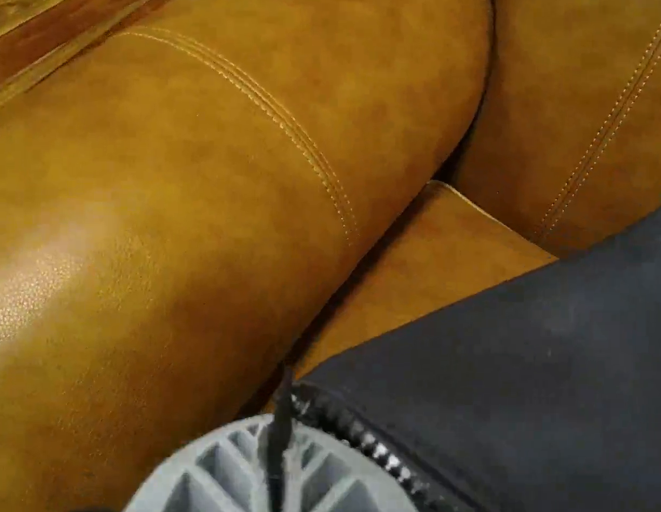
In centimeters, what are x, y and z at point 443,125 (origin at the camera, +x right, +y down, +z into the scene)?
(9.7, -11.1, 45.4)

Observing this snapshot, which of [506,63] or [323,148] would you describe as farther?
[506,63]

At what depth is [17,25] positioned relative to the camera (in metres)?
0.663

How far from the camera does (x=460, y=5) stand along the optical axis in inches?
18.48

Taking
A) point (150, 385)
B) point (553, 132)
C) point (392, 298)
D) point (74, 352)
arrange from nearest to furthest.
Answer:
point (74, 352), point (150, 385), point (392, 298), point (553, 132)

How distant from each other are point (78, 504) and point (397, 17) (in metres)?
0.404

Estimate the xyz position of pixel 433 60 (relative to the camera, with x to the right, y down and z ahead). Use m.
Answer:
(0.085, -0.160, 0.434)

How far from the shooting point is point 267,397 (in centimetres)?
36.7

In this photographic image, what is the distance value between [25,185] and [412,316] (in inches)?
11.51

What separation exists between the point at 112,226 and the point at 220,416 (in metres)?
0.132

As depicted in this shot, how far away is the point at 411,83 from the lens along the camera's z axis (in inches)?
16.28

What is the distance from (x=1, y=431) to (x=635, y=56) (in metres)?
0.510

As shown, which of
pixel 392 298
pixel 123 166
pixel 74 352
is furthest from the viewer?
pixel 392 298

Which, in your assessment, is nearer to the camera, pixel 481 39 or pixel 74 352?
pixel 74 352

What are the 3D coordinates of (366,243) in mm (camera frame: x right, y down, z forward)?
(28, -11, 400)

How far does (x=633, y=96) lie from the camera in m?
0.434

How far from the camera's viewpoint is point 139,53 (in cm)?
33.7

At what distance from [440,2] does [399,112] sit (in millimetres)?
129

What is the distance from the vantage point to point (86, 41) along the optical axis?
0.657m

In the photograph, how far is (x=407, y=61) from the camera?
0.413 metres

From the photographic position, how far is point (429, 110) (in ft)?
1.411

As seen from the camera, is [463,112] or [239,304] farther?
[463,112]

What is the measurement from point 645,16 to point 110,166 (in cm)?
42.1
